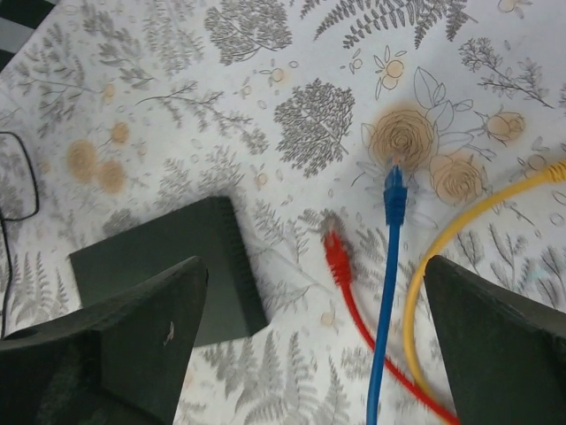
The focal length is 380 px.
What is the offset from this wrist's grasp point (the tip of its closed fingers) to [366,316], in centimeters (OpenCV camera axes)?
(4.2, 4.8, 9.6)

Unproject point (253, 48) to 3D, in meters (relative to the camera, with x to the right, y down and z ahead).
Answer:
(-0.020, -0.116, 0.274)

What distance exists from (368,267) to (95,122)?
0.893ft

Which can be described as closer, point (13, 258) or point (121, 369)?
point (121, 369)

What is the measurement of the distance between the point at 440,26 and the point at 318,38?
3.03 inches

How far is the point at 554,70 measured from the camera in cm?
18.8

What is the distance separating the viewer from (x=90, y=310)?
0.319 ft

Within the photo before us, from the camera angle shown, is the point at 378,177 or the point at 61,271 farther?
the point at 61,271

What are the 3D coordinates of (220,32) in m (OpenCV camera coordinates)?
(-0.045, -0.132, 0.286)

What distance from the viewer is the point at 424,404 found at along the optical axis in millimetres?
220

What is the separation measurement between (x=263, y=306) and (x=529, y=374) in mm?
222

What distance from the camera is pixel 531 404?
0.07m

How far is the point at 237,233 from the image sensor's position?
283 mm

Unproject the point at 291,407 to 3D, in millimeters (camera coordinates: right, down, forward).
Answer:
(6, 141, 275)

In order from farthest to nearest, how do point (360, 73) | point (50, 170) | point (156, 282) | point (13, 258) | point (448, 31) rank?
1. point (13, 258)
2. point (50, 170)
3. point (360, 73)
4. point (448, 31)
5. point (156, 282)

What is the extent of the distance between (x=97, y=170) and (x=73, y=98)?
2.80 inches

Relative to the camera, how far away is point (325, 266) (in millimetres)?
256

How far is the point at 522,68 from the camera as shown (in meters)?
0.20

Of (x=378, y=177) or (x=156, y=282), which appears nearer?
(x=156, y=282)

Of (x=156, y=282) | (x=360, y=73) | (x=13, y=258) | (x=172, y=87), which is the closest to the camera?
(x=156, y=282)

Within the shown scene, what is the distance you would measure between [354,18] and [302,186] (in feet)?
0.37

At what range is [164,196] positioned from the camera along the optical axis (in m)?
0.32

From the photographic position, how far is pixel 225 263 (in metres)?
0.26

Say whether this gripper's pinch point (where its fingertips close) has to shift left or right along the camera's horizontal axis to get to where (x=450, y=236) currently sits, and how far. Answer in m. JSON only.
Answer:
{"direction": "right", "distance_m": 0.081}

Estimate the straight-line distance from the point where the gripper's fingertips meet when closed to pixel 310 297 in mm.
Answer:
120

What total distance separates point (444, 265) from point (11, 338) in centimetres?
11.5

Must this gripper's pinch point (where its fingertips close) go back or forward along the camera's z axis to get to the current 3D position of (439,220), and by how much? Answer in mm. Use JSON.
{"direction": "forward", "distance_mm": 71}
